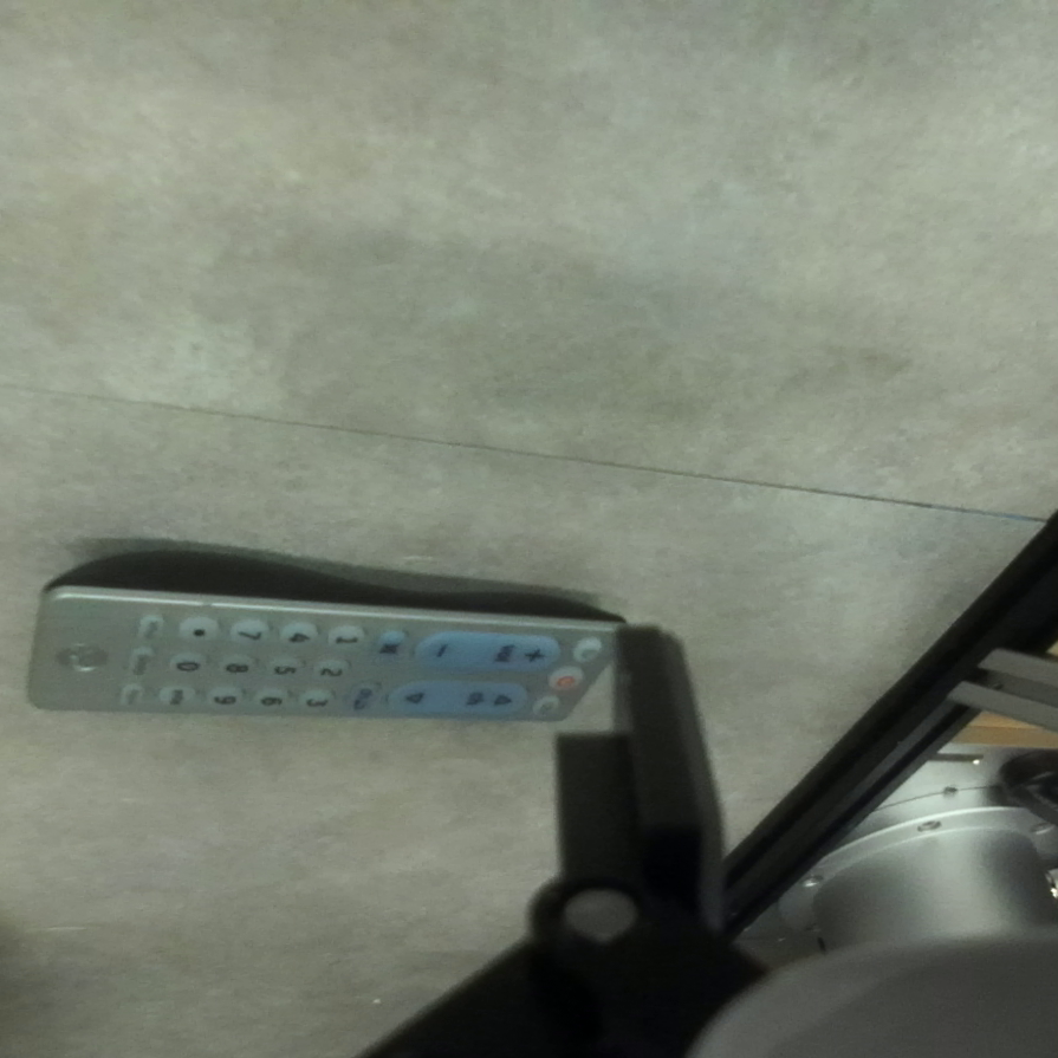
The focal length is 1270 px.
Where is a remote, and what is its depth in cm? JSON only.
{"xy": [181, 631], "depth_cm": 30.3}
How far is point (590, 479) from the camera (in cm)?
32.2
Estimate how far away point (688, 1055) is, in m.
0.088
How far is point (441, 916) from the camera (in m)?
0.535
